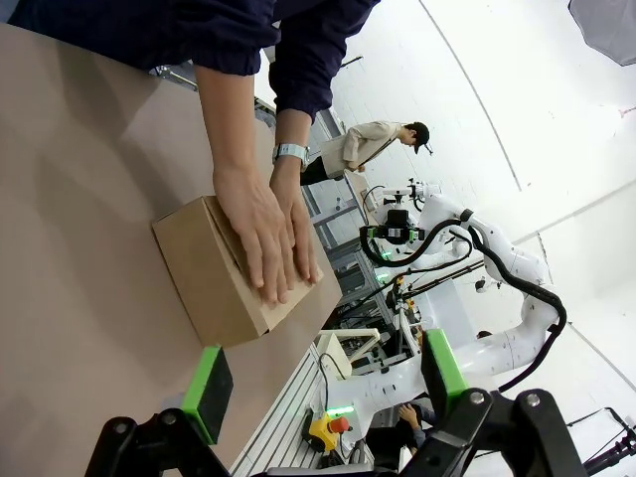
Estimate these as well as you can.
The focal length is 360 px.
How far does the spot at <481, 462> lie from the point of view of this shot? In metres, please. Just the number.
2.334
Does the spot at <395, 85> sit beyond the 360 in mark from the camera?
No.
